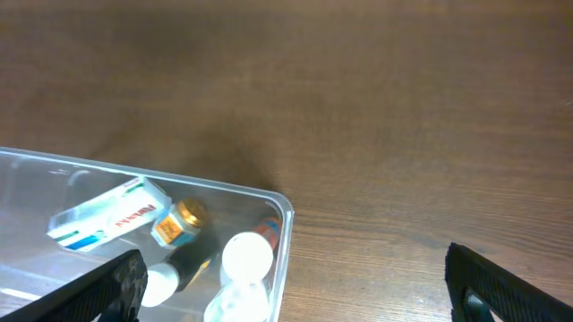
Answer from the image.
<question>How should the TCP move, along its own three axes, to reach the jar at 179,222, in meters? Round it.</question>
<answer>0.11 left, 0.12 down, 0.18 forward</answer>
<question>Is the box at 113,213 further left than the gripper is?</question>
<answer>yes</answer>
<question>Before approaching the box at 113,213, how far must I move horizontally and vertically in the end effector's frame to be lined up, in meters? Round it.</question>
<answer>0.19 left, 0.11 down</answer>
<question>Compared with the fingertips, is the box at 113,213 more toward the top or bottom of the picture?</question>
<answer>top</answer>
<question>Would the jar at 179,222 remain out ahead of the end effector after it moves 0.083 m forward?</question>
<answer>yes</answer>
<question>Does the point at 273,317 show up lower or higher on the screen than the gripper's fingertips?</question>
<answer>lower</answer>
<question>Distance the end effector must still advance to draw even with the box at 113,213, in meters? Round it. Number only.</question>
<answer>0.19</answer>
